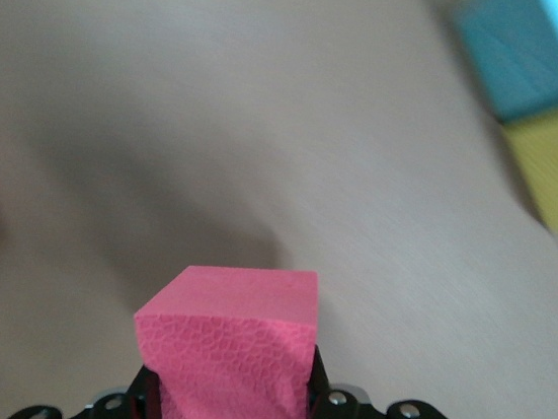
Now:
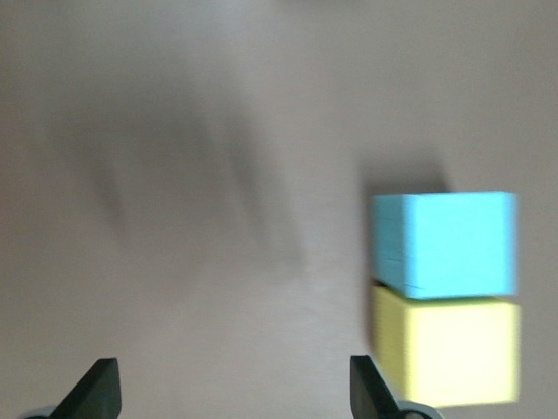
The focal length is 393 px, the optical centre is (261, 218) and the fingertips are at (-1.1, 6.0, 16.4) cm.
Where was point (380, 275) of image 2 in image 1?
[501, 107]
